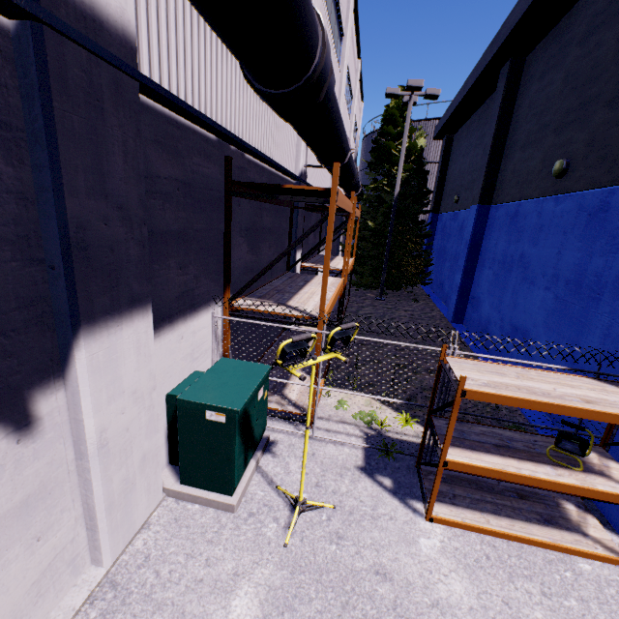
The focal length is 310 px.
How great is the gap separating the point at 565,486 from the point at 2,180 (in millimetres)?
6375

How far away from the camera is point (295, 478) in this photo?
16.1 ft

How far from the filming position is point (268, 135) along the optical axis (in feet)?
22.9

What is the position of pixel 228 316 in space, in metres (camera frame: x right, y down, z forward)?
(-1.54, 0.14, 5.91)

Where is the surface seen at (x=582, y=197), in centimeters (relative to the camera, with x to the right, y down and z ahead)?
(615, -251, 696)

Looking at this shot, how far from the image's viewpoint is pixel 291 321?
18.4 ft

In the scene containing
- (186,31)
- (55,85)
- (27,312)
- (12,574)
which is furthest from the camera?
(186,31)

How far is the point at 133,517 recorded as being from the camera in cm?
374

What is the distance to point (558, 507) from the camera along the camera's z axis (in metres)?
4.69

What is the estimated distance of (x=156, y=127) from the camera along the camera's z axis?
3514 millimetres

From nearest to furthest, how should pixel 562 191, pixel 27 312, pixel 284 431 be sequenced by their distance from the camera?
pixel 27 312
pixel 284 431
pixel 562 191

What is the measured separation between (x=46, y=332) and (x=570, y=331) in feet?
29.3

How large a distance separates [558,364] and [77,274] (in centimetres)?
890

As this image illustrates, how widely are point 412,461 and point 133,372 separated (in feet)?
15.5

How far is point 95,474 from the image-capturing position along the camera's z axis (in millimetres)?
3082

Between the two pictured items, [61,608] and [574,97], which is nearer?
[61,608]

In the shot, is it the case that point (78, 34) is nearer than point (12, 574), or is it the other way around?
point (78, 34)

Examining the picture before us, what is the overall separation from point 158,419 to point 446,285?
16.7 m

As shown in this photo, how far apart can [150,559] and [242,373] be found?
2384 millimetres

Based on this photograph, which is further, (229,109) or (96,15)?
(229,109)

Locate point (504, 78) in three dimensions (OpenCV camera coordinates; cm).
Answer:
(717, -848, 1138)

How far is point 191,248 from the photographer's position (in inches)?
179

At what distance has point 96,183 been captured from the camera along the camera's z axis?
2621 millimetres
